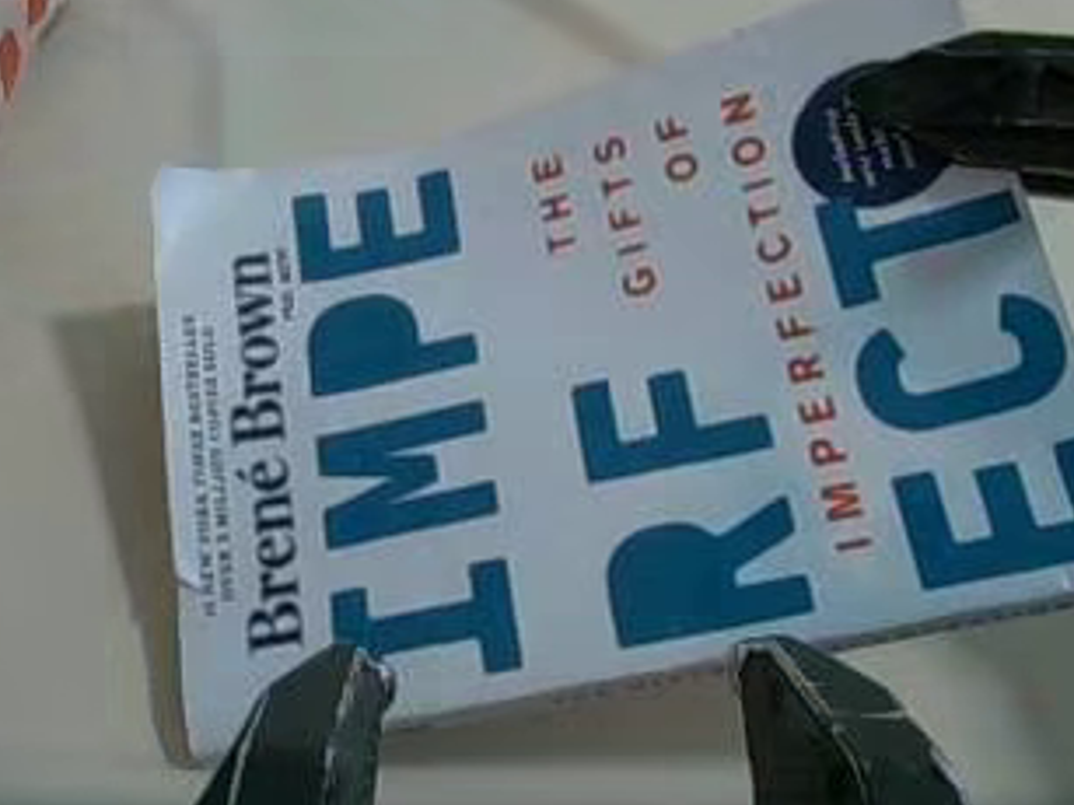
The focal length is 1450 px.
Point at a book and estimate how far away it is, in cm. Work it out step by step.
Location: (645, 376)
Edge pixels: (168, 491), (1047, 271)
Size in the image = √((1047 − 168)² + (491 − 271)²) = 906 px
Actual size ≈ 19.5 cm
Distance = focal length × actual size / size in the image = 1450 × 19.5 / 906 = 31.2 cm
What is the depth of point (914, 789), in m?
0.086
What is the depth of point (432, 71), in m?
0.514
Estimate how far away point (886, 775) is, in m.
0.087
